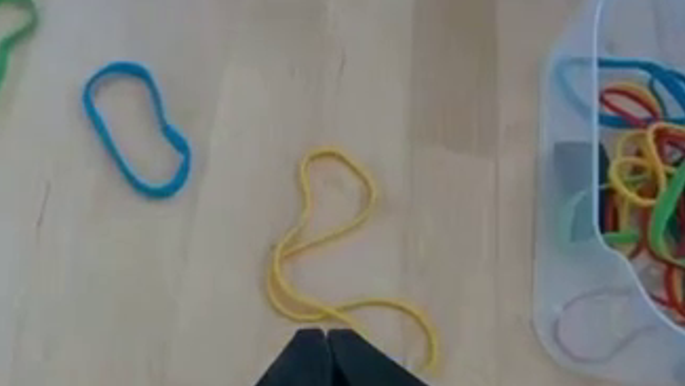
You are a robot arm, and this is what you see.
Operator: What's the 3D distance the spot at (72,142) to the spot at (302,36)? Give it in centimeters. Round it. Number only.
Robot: 13
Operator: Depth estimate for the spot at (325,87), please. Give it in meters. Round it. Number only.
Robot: 0.35
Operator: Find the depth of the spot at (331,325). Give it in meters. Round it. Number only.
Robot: 0.29
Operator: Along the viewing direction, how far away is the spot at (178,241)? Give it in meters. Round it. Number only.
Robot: 0.29
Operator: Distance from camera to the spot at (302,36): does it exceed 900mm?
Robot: No.
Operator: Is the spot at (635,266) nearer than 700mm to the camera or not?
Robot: Yes.
